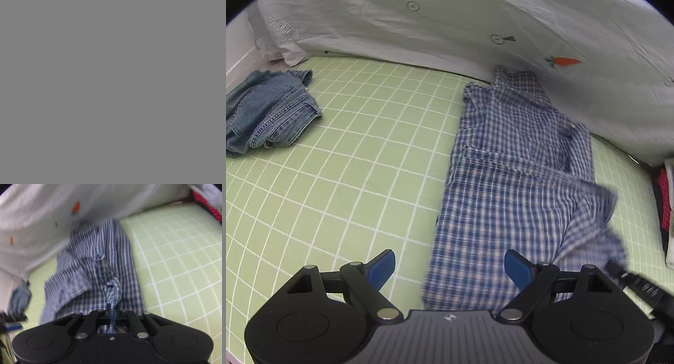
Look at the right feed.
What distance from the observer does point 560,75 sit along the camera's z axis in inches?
13.70

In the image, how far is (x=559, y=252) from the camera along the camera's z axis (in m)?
0.258

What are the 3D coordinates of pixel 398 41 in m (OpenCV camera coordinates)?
(-0.127, -0.375, 0.374)

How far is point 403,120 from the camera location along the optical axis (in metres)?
0.337

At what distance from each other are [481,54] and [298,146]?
417 millimetres

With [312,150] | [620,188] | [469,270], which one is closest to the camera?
[469,270]

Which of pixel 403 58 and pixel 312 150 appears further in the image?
pixel 403 58

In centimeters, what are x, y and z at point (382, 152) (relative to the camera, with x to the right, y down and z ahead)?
(-10.5, -7.0, 29.8)

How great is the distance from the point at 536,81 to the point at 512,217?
1.134 feet

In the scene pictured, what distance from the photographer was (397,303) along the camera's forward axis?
212 millimetres

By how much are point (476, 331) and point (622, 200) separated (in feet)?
1.719

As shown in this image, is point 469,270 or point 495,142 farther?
point 495,142

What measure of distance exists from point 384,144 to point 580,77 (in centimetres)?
42.8

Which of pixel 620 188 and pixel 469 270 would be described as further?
pixel 620 188

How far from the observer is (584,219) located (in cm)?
29.1

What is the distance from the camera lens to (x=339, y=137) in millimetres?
295

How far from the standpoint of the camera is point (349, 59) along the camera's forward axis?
40.6 centimetres

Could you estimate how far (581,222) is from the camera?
11.29 inches

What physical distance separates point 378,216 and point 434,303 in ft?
0.422

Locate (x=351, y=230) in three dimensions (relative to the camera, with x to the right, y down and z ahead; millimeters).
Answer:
(-127, 41, 238)

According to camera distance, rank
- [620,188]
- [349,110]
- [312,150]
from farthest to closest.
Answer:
1. [620,188]
2. [349,110]
3. [312,150]

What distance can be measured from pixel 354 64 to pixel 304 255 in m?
0.456

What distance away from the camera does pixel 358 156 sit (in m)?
0.285
